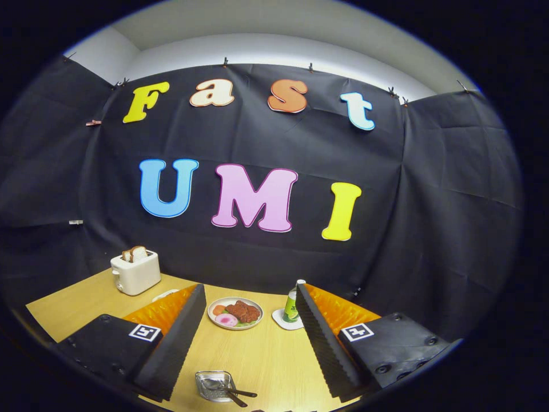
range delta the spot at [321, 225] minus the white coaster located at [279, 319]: 23.5 cm
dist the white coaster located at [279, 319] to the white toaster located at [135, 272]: 58.5 cm
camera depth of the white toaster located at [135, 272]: 53.6 cm
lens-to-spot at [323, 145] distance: 74.6 cm
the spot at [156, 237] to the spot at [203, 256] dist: 27.2 cm
